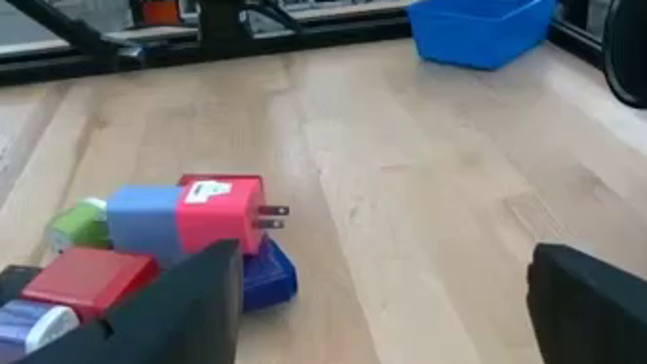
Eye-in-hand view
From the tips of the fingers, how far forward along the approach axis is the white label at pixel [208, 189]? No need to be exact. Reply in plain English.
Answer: Moving straight along its axis, the tool tip reaches the level of the white label at pixel [208, 189] after 21 cm.
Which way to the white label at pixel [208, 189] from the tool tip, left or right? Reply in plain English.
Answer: To center on the white label at pixel [208, 189], the arm must translate left.
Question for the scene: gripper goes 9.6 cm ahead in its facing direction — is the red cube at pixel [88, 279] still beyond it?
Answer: Yes.
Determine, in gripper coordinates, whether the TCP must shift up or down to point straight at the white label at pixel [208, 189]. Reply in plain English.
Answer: In the end effector's frame, pointing straight at the white label at pixel [208, 189] requires the gripper to move down.
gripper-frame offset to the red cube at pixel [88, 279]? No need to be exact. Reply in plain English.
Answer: In the gripper's own frame, the offset from the fingertips to the red cube at pixel [88, 279] is 13 cm left, 12 cm down and 19 cm forward.
